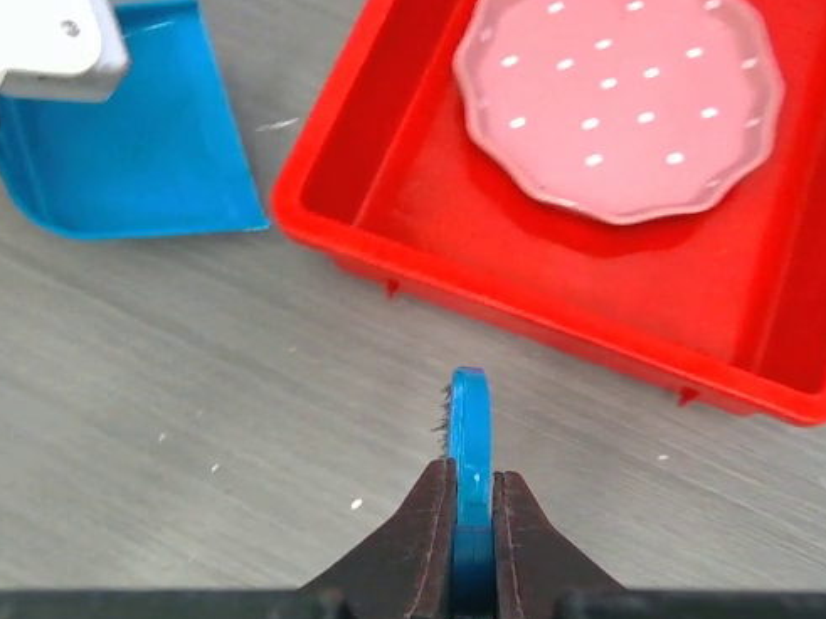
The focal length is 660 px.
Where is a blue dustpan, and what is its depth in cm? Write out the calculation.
Position in the image: (145, 164)
Endpoints: (3, 178), (227, 105)
Apparent size = √((227 − 3)² + (178 − 105)²) = 236 px
Physical size ≈ 11.4 cm
Depth = focal length × physical size / apparent size = 660 × 11.4 / 236 = 31.9 cm
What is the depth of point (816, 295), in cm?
34.4
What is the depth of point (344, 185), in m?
0.36
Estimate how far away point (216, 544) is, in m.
0.35
